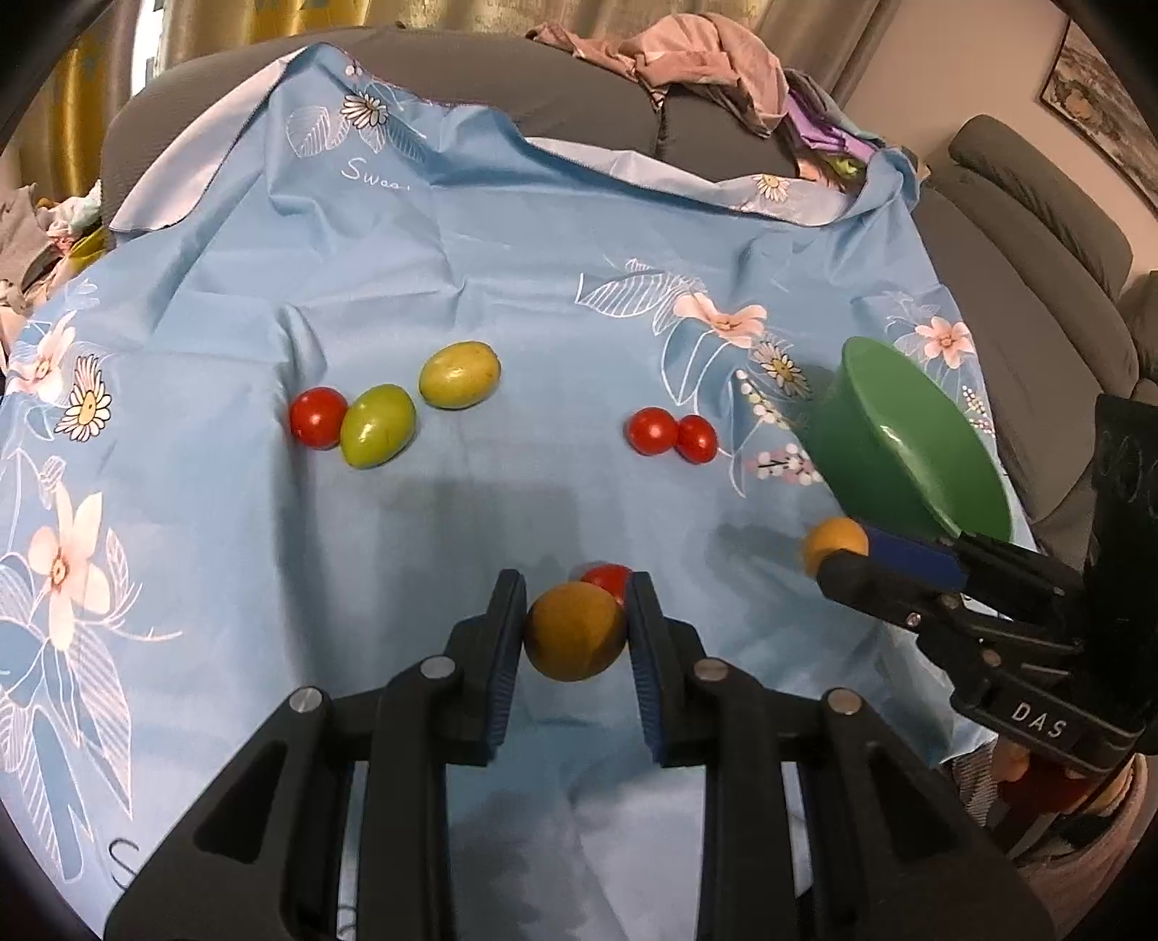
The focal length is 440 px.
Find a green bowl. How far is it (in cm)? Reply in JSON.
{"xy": [894, 449], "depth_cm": 20.5}
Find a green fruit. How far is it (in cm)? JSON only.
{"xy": [380, 420], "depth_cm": 18.9}
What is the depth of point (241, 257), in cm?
25.2
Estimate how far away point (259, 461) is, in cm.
15.5
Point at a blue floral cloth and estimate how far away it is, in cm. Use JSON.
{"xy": [295, 243], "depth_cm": 27.8}
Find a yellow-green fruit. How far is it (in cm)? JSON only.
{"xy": [460, 373], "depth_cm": 22.0}
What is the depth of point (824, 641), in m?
0.179
